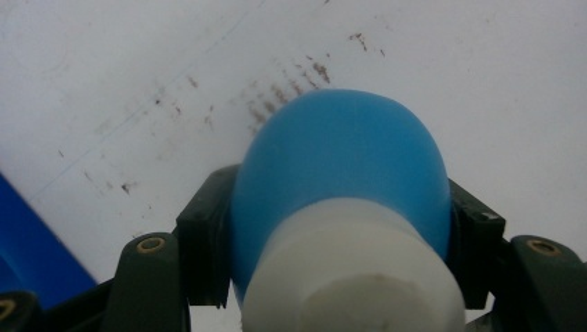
What depth would a depth sensor at the camera report for the point at (x=308, y=15)? Use cm. Round it.
Answer: approx. 21 cm
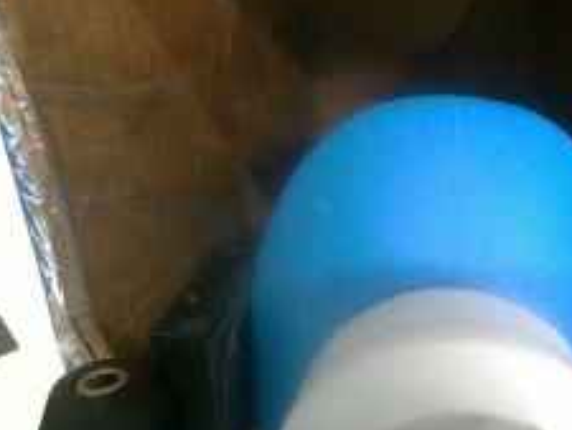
What depth would a depth sensor at the camera report for the point at (x=97, y=339)? Use cm. Round it.
Answer: approx. 7 cm
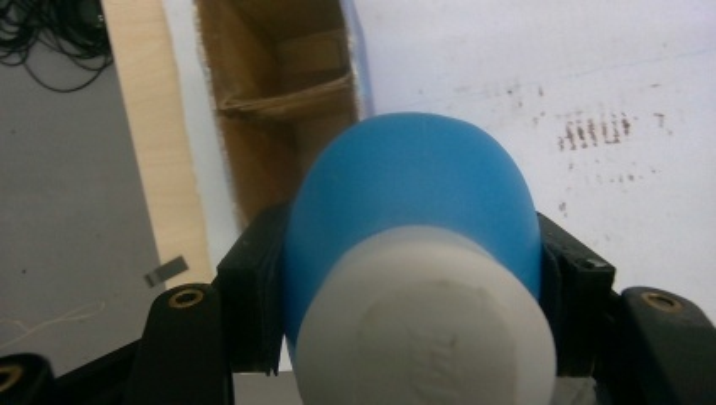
What depth would a depth sensor at the camera report for the point at (x=98, y=86)? Use cm. Round it.
Answer: approx. 106 cm
